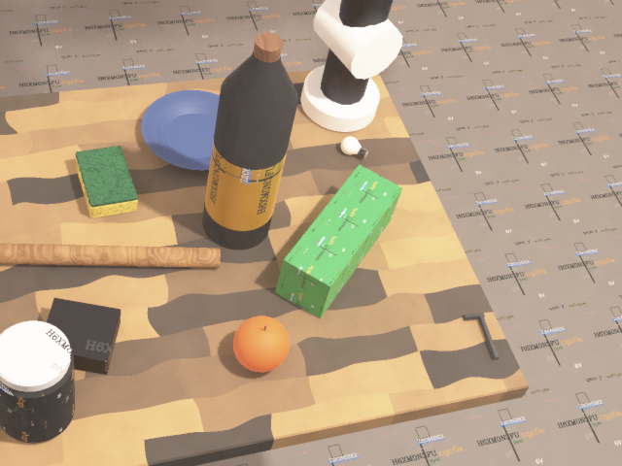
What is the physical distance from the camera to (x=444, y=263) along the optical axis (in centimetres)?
132.0

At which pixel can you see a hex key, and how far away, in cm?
[485,331], 125.4 cm

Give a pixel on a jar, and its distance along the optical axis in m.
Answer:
(36,382), 0.977 m

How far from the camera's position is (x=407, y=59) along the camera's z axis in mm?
2913

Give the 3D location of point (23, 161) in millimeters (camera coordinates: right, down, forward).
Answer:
(-374, -93, 1303)

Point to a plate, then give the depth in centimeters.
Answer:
(182,127), 138.3 centimeters

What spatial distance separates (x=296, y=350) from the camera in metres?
1.20

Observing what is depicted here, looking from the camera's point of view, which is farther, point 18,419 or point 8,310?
point 8,310

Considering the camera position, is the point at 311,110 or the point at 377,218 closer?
the point at 377,218

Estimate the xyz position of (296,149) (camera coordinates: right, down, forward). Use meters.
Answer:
(-0.020, -0.118, 1.402)

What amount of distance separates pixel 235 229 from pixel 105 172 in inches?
7.41

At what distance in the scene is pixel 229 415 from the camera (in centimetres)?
113.0

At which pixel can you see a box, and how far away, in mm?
[87,332], 1129 mm

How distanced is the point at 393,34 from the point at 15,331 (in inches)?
24.88

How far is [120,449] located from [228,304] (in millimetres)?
228

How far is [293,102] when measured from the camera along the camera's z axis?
1112 mm

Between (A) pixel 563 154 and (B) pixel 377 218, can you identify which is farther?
(A) pixel 563 154

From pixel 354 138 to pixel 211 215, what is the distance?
26.4cm

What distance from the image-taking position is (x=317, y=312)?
1.22 metres

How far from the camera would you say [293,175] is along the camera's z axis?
1.37 meters

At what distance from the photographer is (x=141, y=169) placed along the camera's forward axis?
1.33 meters
